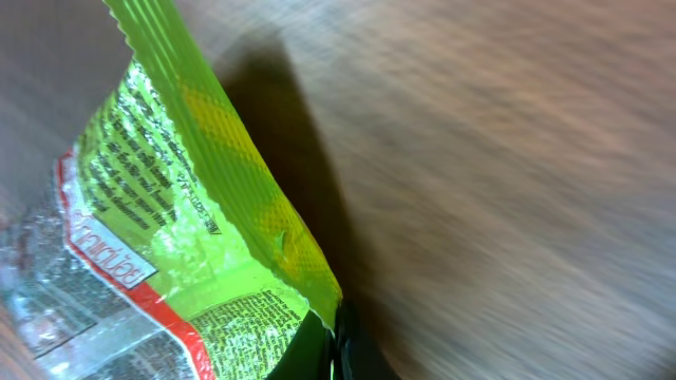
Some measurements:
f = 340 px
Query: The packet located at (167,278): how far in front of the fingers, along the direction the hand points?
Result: 25 mm
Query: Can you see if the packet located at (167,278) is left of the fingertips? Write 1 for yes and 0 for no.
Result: 1
